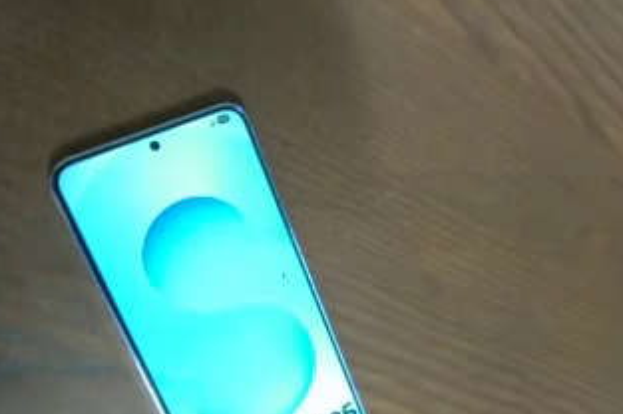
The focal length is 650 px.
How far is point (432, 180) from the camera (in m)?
0.299
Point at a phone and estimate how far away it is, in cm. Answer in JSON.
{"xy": [168, 200], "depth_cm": 22.3}
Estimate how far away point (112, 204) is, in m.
0.213
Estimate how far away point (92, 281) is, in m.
0.218
